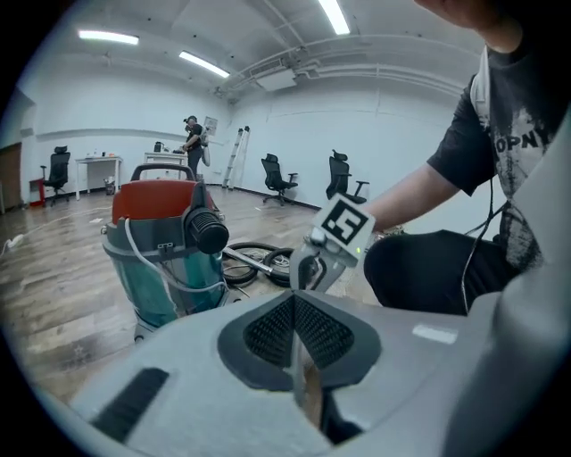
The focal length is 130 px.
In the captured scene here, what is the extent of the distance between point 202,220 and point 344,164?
236.1cm

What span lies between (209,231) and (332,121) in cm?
293.3

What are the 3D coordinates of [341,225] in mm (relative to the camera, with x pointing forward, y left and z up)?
(185, -72, 1)

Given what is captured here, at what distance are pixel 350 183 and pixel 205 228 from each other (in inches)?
97.99

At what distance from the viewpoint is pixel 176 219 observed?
18.6cm

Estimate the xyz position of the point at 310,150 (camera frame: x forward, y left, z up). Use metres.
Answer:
(2.458, -0.399, 1.505)

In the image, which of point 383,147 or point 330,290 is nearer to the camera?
point 330,290

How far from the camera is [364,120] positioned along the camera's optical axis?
1843 mm

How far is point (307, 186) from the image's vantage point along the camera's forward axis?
265.7 cm

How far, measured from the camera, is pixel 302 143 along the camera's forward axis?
8.265 ft

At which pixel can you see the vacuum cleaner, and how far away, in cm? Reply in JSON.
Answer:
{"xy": [164, 240], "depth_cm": 17.5}

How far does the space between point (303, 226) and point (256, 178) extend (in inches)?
94.95

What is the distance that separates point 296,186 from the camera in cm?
277.6

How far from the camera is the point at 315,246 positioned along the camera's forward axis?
9.16 inches

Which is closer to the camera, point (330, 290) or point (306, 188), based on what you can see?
point (330, 290)

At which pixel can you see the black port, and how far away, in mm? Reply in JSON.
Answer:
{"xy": [211, 235], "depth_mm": 169}

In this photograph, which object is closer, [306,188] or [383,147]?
[383,147]

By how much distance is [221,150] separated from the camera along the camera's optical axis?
3.726 metres

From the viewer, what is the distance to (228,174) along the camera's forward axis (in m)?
3.492
